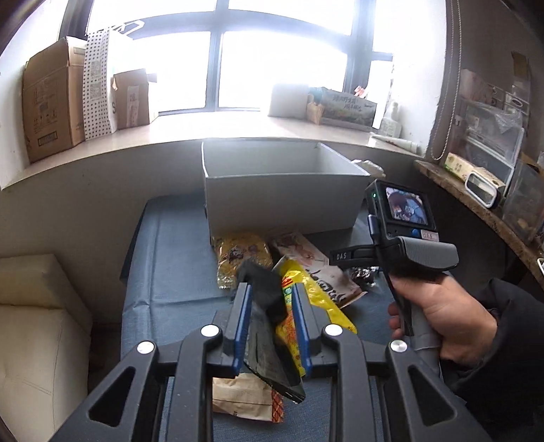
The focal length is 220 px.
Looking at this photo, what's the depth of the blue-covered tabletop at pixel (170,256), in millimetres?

The camera is 312 millimetres from the blue-covered tabletop at pixel (170,256).

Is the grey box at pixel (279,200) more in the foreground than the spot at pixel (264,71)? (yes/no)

Yes.

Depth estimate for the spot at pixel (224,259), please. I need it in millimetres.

The depth is 298 millimetres.

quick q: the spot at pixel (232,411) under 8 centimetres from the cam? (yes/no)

No.

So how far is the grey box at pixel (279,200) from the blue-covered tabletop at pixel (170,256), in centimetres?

It comes to 19.3 centimetres.

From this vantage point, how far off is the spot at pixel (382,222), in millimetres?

It's about 194 millimetres away.

